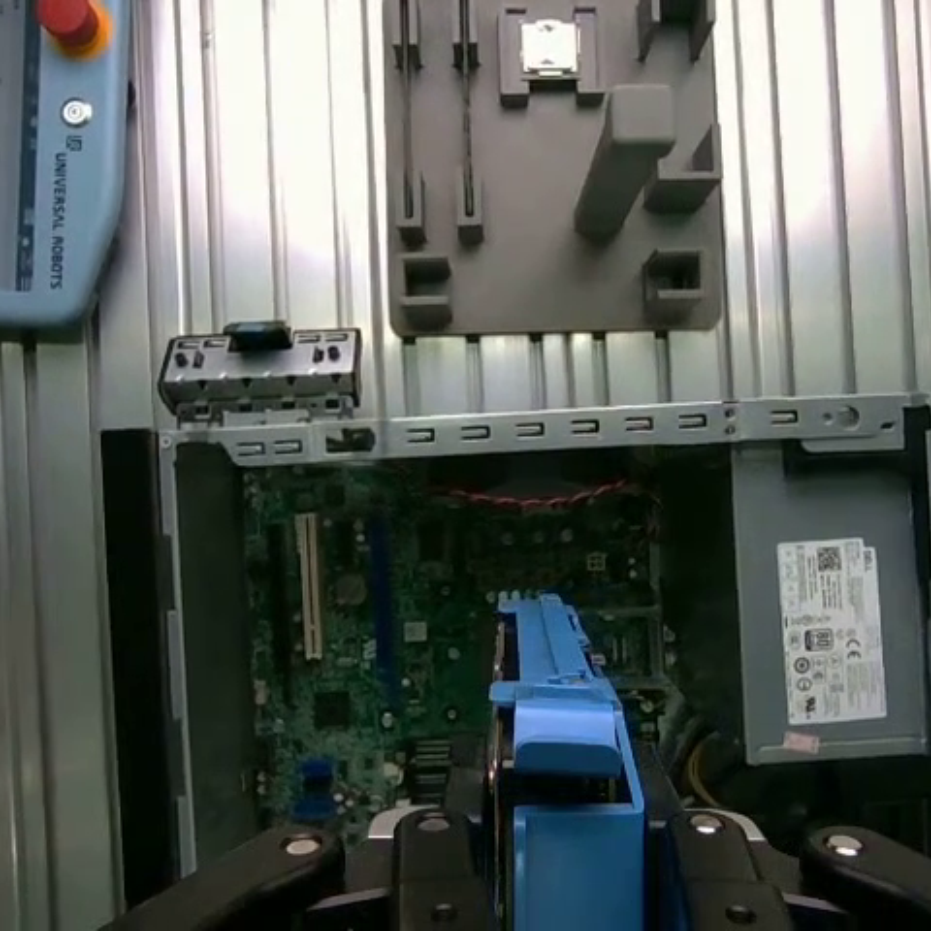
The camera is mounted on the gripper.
Quick check: width of the grey power-supply box near [829, 611]? (Unit: millimeters) No need to be exact. Digits only.
Answer:
78
How long is the grey power-supply box near [829, 611] please? (Unit: millimeters) No need to be exact. Digits only.
Answer:
121
What is the direct line distance between the blue rail near [563, 718] and the grey power-supply box near [829, 611]? (Unit: millimeters) No need to be exact. Digits only.
Answer:
236
How far away does the grey power-supply box near [829, 611] sit from the point where this was shot? (Unit: millimeters) No need to be exact. Digits only.
Answer:
325
What distance separates the small metal bracket near [260, 369] from the camera? (Unit: millimeters) No need to be exact. Digits only.
Answer:
346
Who's farther from the camera here, the grey fixture plate near [557, 175] or the blue rail near [563, 718]?
Answer:
grey fixture plate
